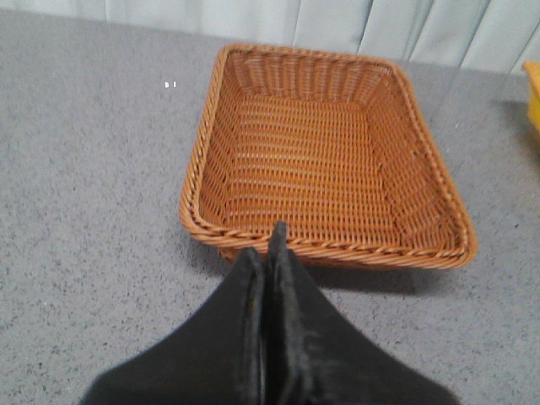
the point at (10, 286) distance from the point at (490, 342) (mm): 393
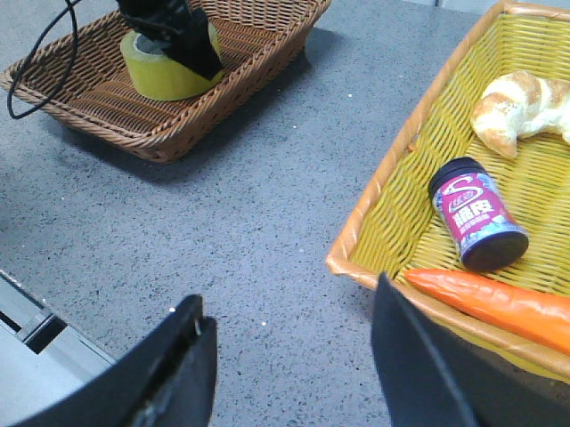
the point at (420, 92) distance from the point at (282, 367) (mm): 356
